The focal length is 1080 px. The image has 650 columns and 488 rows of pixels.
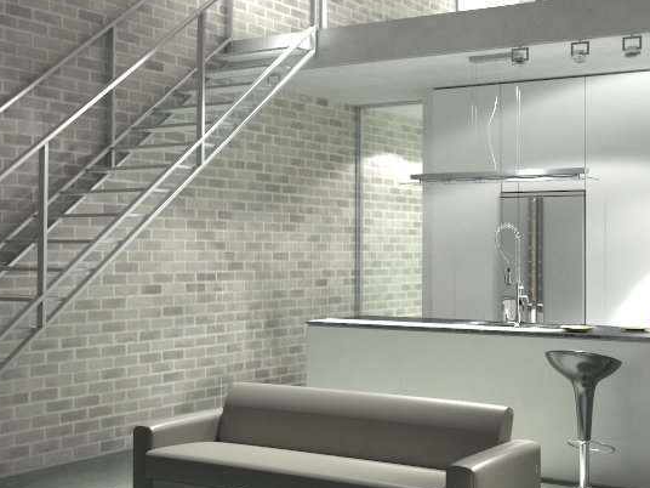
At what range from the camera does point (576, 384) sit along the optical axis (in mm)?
6565

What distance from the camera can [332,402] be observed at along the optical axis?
612cm

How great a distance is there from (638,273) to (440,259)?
1779 millimetres

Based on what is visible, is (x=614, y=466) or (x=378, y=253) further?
(x=378, y=253)

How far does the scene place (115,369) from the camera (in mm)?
8038

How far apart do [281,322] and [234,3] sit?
2.89 meters

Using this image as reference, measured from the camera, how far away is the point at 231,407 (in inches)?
254

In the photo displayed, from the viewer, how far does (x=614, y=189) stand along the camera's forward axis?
29.1ft

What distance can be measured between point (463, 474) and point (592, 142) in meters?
4.73

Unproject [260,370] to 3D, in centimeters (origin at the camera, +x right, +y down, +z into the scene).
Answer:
(-58, 113, 958)

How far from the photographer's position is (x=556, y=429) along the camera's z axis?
7144mm

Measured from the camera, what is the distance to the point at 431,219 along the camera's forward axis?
978 cm

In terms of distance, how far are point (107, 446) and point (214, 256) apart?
1869mm

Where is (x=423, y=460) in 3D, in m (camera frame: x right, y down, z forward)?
(0.52, 1.14, 5.70)

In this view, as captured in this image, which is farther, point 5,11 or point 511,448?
point 5,11

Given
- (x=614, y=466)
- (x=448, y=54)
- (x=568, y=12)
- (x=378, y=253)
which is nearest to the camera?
(x=614, y=466)

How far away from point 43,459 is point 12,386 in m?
0.60

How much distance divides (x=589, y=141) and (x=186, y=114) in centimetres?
336

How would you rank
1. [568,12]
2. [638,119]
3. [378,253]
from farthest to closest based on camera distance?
1. [378,253]
2. [638,119]
3. [568,12]

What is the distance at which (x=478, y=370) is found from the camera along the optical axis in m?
7.45

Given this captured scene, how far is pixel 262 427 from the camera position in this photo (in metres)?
6.29

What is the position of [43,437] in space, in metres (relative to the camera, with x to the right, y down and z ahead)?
(-1.95, 1.34, 7.44)

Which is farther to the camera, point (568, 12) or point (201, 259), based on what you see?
point (201, 259)
